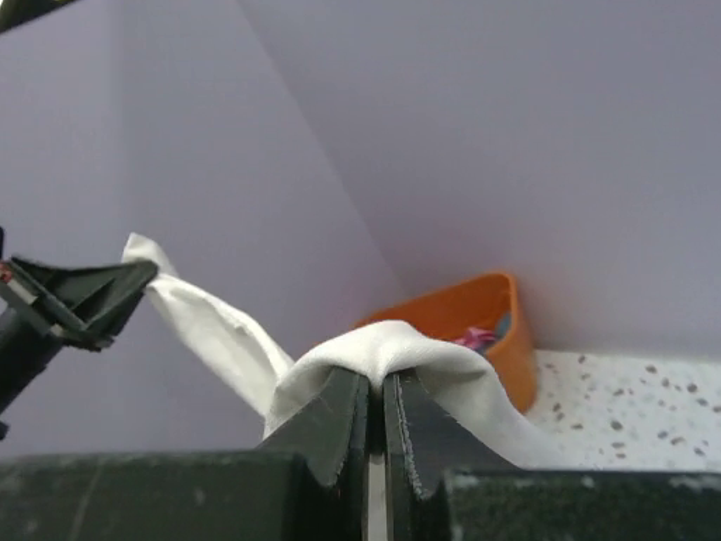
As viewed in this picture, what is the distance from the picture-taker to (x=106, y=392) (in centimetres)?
87.2

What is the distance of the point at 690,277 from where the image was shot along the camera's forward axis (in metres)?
0.824

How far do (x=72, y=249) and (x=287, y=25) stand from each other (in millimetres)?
537

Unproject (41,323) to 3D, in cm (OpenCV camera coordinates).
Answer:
(-26.7, 4.5, 46.8)

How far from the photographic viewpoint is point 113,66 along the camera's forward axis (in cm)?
91.4

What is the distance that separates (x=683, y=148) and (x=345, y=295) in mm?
706

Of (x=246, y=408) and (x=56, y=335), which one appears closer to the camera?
(x=56, y=335)

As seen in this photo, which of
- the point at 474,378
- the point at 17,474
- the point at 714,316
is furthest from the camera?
the point at 714,316

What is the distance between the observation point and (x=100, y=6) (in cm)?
90.5

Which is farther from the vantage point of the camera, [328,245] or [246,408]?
[328,245]

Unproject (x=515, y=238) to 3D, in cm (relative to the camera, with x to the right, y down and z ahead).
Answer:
(28.1, -5.8, 99.8)

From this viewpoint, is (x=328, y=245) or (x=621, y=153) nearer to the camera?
(x=621, y=153)

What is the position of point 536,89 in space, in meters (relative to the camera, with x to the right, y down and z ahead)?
(0.253, -0.260, 0.793)

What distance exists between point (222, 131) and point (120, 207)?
237mm

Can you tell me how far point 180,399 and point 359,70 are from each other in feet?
2.129

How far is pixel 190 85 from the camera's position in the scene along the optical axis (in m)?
0.996

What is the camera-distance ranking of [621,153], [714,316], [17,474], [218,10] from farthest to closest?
[218,10] → [714,316] → [621,153] → [17,474]

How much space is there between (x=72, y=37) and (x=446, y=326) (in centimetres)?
85.4

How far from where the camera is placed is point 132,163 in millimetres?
928

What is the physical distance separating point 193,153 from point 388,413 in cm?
97.3

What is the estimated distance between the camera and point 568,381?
97.9cm

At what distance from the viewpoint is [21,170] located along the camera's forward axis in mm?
827

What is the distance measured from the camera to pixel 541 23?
73.0cm
